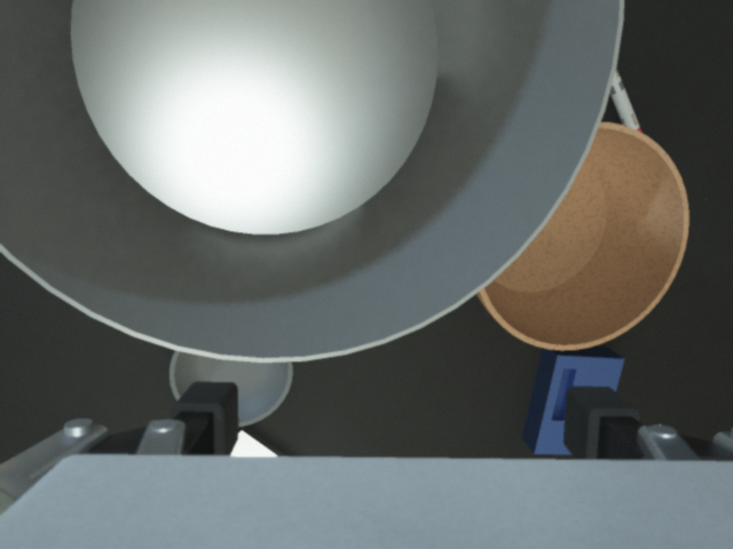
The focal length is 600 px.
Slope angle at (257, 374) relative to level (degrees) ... 1°
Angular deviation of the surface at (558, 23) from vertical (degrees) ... 0°
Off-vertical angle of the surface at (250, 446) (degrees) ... 89°
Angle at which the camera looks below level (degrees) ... 70°
